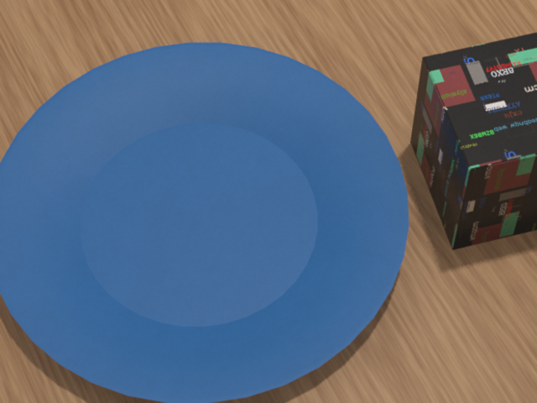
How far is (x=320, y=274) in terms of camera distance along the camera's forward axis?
0.657 metres

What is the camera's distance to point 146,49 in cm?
72.2

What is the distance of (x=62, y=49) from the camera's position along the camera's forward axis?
74.4cm

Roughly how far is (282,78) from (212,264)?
11.6 centimetres

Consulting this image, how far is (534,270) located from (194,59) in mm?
216

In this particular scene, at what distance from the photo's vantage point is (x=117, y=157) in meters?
0.700

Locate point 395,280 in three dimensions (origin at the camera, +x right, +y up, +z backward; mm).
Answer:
(64, -40, -663)

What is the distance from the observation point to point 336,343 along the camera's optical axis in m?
0.627

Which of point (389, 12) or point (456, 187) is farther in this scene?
point (389, 12)

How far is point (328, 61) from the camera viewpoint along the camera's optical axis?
737 mm

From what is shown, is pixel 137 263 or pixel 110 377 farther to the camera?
pixel 137 263

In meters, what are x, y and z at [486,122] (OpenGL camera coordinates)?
(0.103, 0.037, -0.622)

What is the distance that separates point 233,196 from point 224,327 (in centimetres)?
7.6

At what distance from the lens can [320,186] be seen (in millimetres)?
687

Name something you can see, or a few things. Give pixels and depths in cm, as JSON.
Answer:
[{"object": "plate", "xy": [199, 222], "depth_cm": 67.8}]

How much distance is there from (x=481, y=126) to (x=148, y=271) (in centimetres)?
18.1

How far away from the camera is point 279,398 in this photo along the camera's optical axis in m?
0.630
